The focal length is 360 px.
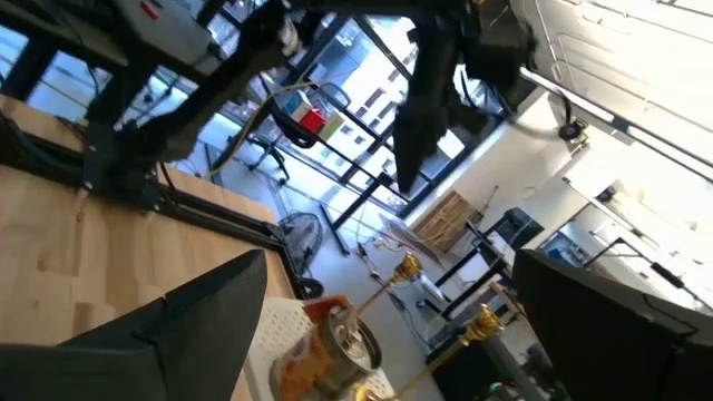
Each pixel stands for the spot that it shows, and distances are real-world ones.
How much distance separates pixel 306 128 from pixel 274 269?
1.774m

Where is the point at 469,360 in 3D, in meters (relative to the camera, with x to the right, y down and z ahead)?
(0.816, 1.232, 2.761)

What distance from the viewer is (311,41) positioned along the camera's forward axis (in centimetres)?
56.3

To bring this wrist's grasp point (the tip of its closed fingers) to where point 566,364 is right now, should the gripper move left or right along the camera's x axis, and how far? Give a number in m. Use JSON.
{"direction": "right", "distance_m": 0.037}

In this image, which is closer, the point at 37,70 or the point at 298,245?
the point at 37,70

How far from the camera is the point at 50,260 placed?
455mm

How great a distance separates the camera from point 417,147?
0.423m

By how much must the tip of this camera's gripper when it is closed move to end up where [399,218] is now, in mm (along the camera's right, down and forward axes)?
(570, 282, 5745)

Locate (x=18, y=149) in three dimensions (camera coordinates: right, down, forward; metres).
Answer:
(-0.492, -0.072, 0.508)

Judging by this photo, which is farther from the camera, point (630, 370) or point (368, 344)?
point (368, 344)

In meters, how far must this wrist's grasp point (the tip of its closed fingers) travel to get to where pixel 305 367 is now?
0.280

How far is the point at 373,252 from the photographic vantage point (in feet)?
12.950

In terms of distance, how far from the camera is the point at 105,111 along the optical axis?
36.85 inches

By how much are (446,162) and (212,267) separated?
5.353 m

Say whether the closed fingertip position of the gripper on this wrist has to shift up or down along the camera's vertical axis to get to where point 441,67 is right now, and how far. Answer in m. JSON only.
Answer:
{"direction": "up", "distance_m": 0.181}

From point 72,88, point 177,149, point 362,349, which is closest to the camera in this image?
point 362,349

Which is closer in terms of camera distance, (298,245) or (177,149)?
(177,149)

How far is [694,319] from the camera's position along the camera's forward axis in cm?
6.4

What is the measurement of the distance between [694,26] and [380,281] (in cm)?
330.3

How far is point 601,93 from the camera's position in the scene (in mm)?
4281

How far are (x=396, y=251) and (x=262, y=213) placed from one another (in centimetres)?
374.4

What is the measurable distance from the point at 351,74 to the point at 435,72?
394.6cm

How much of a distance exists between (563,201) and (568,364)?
5.970 metres

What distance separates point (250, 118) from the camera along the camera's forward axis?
2.666 metres

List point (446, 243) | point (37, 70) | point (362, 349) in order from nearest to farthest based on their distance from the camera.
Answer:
point (362, 349), point (37, 70), point (446, 243)

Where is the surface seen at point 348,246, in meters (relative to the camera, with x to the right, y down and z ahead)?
(-0.151, 0.456, 3.551)

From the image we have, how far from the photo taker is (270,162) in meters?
3.700
